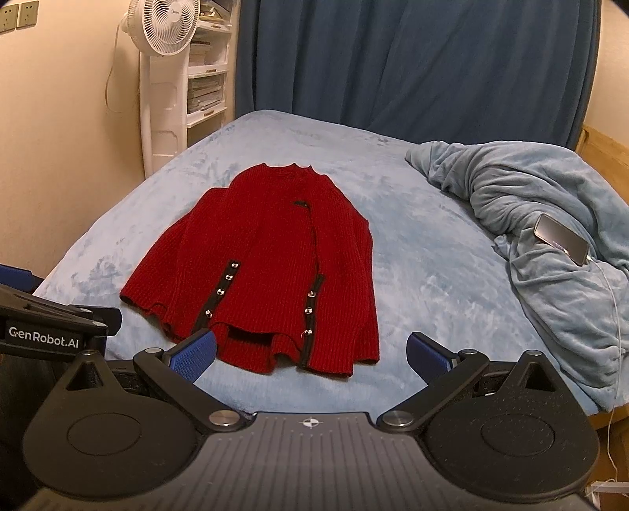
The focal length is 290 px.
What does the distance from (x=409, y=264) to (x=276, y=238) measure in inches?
10.73

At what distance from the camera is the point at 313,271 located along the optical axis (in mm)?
497

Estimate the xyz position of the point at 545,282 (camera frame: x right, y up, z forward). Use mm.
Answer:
(493, -33, 491)

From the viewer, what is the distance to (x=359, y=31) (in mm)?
1100

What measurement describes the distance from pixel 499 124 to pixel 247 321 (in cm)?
160.7

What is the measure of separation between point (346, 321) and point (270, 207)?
0.314 m

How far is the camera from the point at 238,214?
1.884ft

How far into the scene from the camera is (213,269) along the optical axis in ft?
1.479

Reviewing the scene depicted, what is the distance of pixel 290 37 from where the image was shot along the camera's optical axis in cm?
114.2

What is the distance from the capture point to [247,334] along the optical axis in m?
0.387

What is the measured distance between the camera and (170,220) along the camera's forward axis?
55.7 cm

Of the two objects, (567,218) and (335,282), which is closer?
(335,282)

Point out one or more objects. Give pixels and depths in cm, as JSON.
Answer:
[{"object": "dark smartphone", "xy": [562, 239], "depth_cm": 50.6}]

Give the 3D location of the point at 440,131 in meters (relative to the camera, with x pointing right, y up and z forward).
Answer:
(0.659, 0.717, 1.343)

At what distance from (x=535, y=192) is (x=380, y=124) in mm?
995

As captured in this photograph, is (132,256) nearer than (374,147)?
Yes

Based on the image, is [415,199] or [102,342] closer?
[102,342]

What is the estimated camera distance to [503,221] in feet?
2.290
